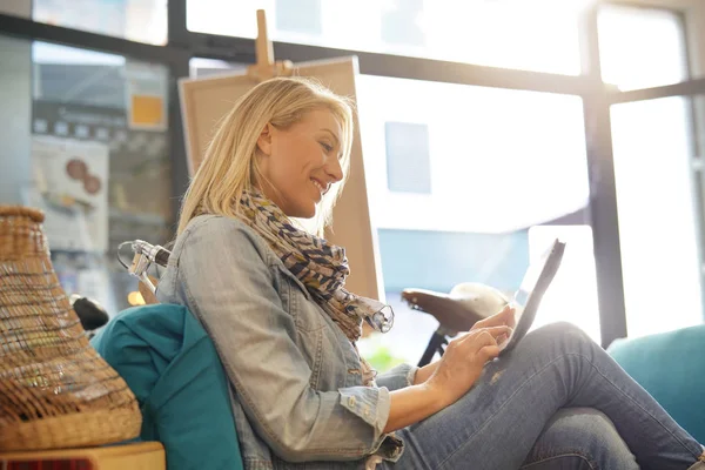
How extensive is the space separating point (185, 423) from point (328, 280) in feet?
1.39

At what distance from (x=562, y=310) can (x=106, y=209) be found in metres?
2.21

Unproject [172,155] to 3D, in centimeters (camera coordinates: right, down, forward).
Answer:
(-72, -32, 356)

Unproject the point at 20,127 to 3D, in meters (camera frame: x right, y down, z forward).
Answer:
(-1.23, -0.40, 3.31)

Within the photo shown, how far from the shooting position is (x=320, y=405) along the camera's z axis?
1.37 metres

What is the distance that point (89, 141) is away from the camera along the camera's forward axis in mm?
3438

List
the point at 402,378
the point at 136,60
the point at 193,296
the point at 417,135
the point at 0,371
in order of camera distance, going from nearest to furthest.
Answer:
the point at 0,371 < the point at 193,296 < the point at 402,378 < the point at 136,60 < the point at 417,135

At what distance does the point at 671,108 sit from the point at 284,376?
12.3 ft

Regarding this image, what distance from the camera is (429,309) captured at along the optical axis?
9.30ft

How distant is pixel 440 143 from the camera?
4.21m

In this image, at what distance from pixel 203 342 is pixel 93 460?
0.30 metres

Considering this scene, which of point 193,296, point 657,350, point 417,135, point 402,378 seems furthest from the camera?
point 417,135

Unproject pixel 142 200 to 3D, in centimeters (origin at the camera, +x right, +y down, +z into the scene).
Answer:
(-82, -14, 350)

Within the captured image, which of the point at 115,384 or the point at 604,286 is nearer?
the point at 115,384

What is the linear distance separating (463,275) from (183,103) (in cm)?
178

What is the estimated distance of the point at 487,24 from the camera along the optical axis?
4.30 m

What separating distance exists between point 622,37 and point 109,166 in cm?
263

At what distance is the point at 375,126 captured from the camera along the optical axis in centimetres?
409

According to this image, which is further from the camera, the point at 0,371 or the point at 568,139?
the point at 568,139

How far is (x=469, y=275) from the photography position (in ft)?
14.0

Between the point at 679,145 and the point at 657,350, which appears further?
the point at 679,145

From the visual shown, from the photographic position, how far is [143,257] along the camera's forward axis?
1.69m

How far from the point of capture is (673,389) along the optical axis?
235 centimetres
